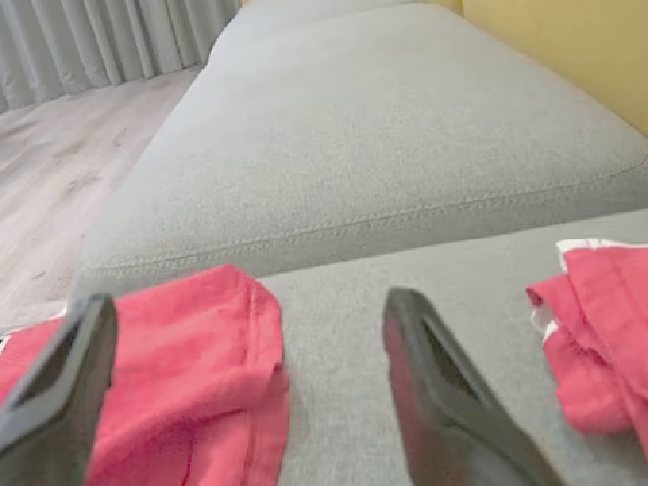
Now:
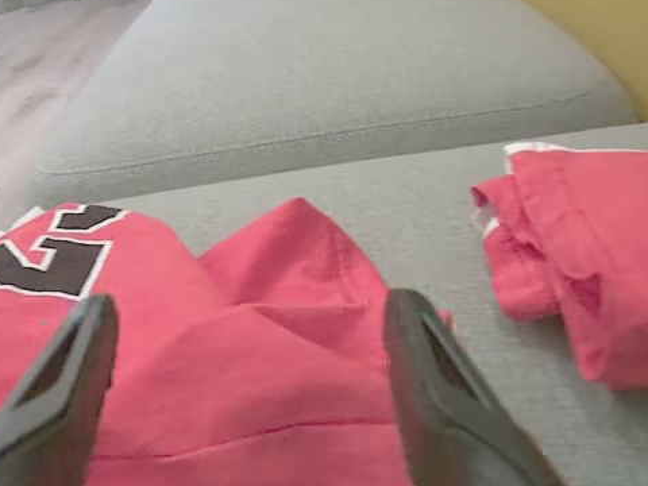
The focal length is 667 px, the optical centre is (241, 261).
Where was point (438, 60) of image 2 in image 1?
[475, 141]
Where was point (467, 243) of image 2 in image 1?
[526, 345]
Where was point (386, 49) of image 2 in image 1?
[423, 132]
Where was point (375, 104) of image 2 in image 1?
[416, 188]
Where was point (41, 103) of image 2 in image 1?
[83, 187]
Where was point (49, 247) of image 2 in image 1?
hidden
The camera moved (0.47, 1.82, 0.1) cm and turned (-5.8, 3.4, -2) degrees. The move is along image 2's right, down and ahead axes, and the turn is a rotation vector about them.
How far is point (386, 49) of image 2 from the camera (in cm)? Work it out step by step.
Match in image 1: (423, 132)
Lens distortion: small
Without the rotation = (423, 132) rotated by (5.8, -3.4, 2) degrees = (391, 69)
Shift in y = 69 - 49 = 20 px
Pixels from centre = 69 - 261 = -192 px
Depth = (focal length · move down - pixels from centre · move ahead) / shift = (667 · 1.82 - (-192) · 0.1) / 20 = (1213.94 - (-19.2)) / 20 = 1233.14 / 20 = 61.7 cm
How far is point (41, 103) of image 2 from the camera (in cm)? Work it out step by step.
Match in image 1: (83, 187)
Lens distortion: small
Without the rotation = (83, 187) rotated by (5.8, -3.4, 2) degrees = (41, 109)
Shift in y = 109 - 103 = 6 px, too small to triangulate
Depth ≈ 199.7 cm
